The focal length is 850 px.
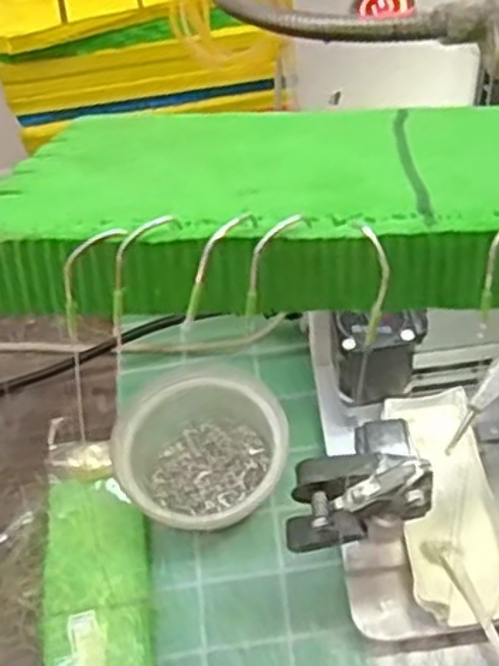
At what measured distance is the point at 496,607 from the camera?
17.03 inches

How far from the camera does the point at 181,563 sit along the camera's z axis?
0.49 meters

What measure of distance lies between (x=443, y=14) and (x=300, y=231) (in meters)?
0.11

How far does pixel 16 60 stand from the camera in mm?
512

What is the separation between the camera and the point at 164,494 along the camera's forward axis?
1.636 ft

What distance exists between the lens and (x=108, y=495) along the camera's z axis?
50.8cm

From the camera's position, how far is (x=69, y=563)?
0.49 m

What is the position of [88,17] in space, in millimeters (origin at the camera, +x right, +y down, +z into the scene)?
(-91, -179, 498)

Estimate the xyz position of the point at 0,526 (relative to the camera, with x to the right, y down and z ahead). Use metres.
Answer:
(-0.150, 0.118, 0.518)

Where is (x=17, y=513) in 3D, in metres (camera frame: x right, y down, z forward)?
(-0.141, 0.111, 0.522)

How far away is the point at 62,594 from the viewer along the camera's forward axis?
48.0cm

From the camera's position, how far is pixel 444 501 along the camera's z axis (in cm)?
46.5

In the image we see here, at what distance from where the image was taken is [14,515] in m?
0.52
